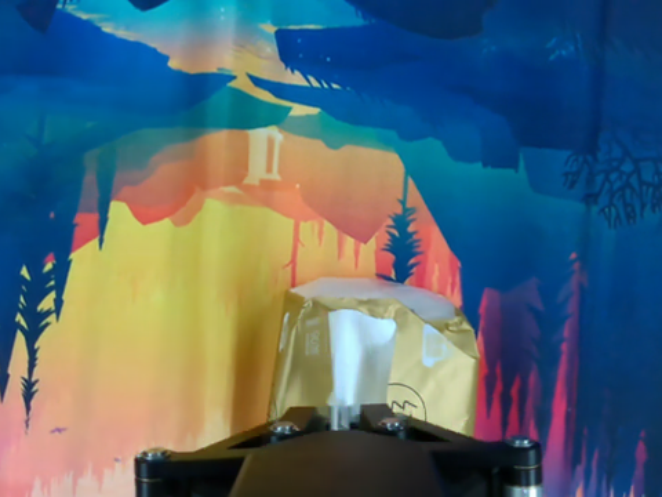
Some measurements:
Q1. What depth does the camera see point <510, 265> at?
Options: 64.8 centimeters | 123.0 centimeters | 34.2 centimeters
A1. 34.2 centimeters

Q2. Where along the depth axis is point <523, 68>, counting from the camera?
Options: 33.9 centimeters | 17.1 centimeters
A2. 33.9 centimeters

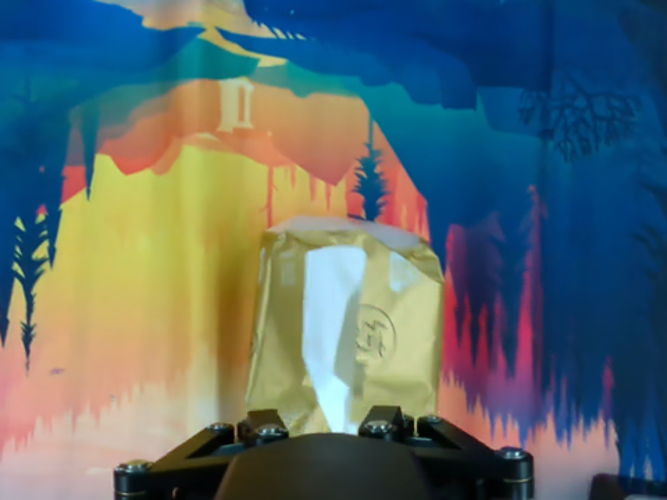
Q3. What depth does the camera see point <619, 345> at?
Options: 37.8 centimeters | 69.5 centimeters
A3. 37.8 centimeters

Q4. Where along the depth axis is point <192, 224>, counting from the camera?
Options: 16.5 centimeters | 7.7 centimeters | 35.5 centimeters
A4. 35.5 centimeters

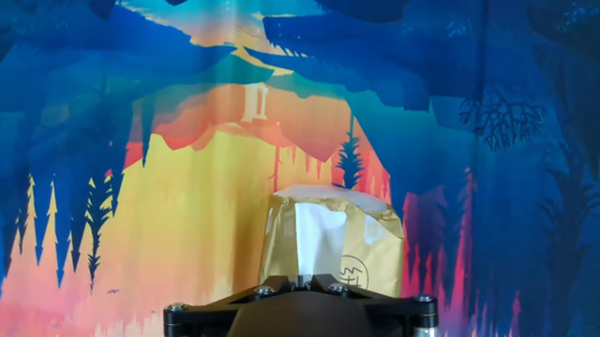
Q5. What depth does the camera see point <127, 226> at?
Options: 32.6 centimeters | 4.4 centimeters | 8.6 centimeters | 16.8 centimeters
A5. 32.6 centimeters

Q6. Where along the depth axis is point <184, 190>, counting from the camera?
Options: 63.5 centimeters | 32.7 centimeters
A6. 32.7 centimeters

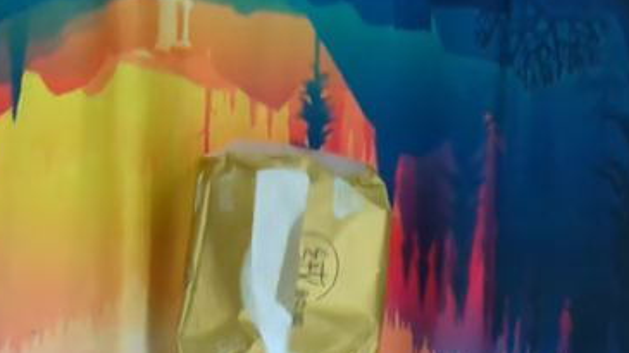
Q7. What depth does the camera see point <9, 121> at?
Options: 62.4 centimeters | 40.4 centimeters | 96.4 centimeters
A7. 40.4 centimeters

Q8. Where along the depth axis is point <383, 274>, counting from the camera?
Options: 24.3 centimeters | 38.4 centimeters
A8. 38.4 centimeters

